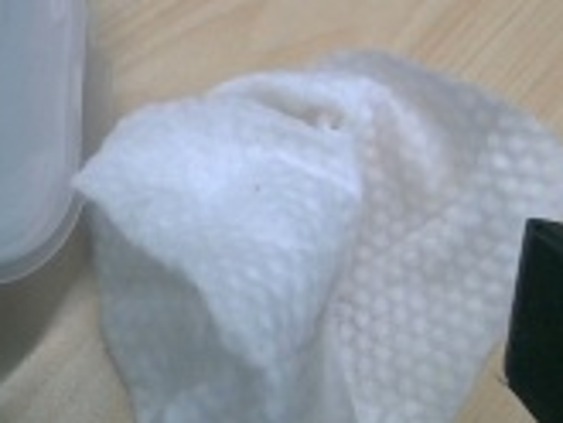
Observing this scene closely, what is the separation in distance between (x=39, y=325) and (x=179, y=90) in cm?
6.4

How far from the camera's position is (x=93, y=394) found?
0.133 metres

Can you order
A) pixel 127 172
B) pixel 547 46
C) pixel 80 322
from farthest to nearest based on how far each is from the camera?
pixel 547 46 → pixel 80 322 → pixel 127 172

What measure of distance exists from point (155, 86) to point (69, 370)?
0.068 m

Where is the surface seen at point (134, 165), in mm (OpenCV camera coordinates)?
(-22, -7, 108)

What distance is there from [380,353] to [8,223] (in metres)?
0.064

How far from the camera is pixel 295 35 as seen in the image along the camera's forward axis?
18.5cm

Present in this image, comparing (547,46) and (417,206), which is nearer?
(417,206)

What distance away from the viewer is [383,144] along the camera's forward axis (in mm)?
125

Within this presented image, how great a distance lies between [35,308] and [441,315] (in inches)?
2.90

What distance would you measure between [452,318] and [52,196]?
69 millimetres

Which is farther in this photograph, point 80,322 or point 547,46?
point 547,46

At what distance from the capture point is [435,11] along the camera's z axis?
201 mm

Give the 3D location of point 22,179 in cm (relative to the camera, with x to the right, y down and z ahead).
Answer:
(-4.5, -0.6, 12.2)

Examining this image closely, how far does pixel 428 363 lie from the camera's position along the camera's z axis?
0.121 meters

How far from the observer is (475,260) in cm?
12.1

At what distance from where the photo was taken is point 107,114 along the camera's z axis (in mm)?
161

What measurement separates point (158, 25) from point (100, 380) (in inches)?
3.43

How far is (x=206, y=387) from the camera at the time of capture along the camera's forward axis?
0.097m

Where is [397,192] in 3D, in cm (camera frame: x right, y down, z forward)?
(1.8, -0.3, 12.4)

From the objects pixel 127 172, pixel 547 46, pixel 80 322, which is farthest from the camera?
pixel 547 46

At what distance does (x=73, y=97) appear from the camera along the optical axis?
0.139 m
